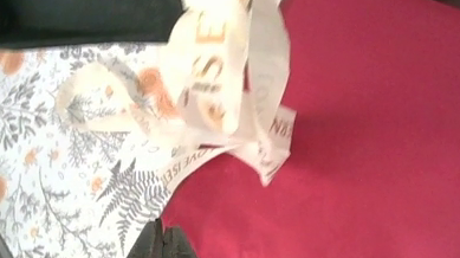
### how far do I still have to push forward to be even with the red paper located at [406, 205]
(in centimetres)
9.3

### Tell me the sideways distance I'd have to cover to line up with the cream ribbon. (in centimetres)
2.1 to the right

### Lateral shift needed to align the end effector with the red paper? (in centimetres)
15.0 to the right

